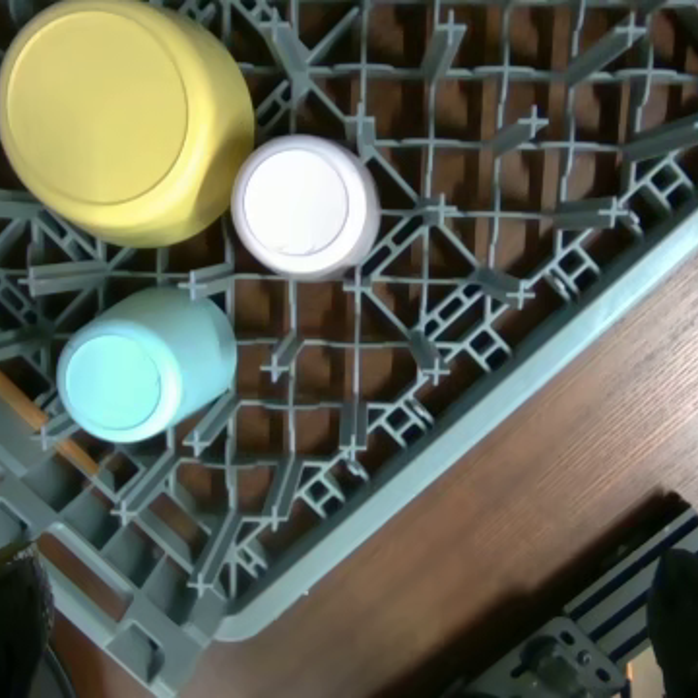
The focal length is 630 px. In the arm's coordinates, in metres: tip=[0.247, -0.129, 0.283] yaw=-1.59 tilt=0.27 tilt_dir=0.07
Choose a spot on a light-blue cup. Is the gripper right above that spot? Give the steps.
Light-blue cup: pixel (146, 365)
Where the gripper would land: (359, 330)
Offset right in the image ~ -0.093 m
Offset up in the image ~ -0.004 m
Image right, in the arm's axes = (cos(yaw), sin(yaw)) = (cos(-1.59), sin(-1.59)) = (-0.019, -1.000)
Image up, in the arm's axes = (-sin(yaw), cos(yaw)) = (1.000, -0.019)
Move = offset right * image right + offset up * image up = -0.093 * (-0.019, -1.000) + (-0.004) * (1.000, -0.019) = (-0.002, 0.093) m
New position = tip + move = (0.247, -0.129) + (-0.002, 0.093) = (0.245, -0.036) m
Distance to move = sqrt((-0.002)**2 + 0.093**2) = 0.093 m
Lined up (within 0.02 m)? 0.093 >= 0.02, so no
